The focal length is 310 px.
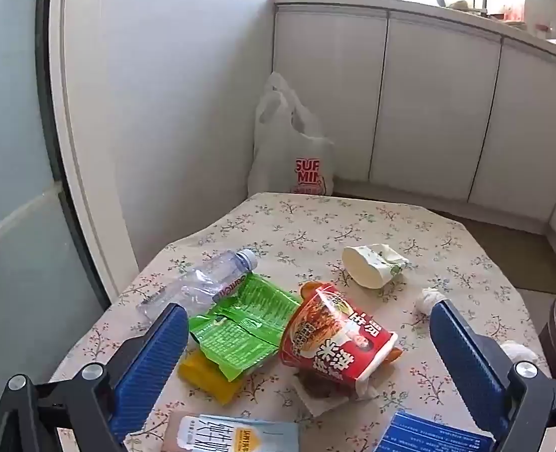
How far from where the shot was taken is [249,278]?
1.340 ft

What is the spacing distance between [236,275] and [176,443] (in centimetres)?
22.8

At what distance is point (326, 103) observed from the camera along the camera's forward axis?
1.04 metres

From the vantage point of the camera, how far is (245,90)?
905 mm

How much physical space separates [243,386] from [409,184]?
100.5cm

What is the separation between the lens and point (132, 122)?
0.52 meters

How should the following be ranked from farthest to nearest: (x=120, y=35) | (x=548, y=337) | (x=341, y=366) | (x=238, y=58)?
1. (x=238, y=58)
2. (x=120, y=35)
3. (x=548, y=337)
4. (x=341, y=366)

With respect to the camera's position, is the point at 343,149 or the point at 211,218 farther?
the point at 343,149

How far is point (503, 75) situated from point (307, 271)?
956mm

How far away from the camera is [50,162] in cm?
28.5

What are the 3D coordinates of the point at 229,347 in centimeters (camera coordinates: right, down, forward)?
(-5.4, 13.0, 31.4)

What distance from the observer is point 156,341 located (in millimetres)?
90

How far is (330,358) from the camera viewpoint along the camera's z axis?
0.733 feet

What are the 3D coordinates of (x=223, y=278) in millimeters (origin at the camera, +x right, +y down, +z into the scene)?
(-70, 68, 390)

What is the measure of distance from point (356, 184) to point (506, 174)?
597mm

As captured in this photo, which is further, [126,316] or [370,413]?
[126,316]

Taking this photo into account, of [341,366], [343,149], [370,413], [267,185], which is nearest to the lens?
[341,366]

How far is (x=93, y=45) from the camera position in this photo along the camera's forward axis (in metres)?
0.27

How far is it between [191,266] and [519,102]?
1.12m

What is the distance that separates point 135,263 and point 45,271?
0.17 metres

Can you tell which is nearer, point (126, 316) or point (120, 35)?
point (126, 316)

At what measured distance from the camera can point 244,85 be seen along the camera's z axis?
2.905 feet

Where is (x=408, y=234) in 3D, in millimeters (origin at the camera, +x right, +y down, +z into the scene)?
(245, 16, 549)
